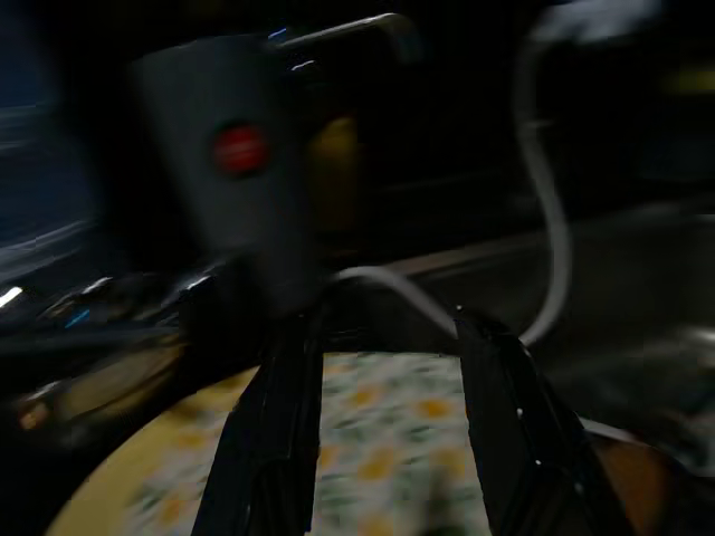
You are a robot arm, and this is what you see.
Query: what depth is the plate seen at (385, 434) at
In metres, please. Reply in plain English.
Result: The plate seen at (385, 434) has a depth from the camera of 0.221 m.
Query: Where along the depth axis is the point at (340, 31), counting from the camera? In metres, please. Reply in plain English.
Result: The point at (340, 31) appears at a camera distance of 0.346 m.
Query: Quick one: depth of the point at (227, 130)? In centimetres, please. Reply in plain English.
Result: From where the picture was taken, the point at (227, 130) is about 34.2 cm away.
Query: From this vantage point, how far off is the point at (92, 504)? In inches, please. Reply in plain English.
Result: Seen from the camera, the point at (92, 504) lies at a depth of 8.4 in.
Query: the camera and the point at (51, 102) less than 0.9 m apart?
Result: Yep
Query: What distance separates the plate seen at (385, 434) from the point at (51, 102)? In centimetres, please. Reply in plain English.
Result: The estimated distance from the point at (51, 102) to the plate seen at (385, 434) is 40.0 cm.
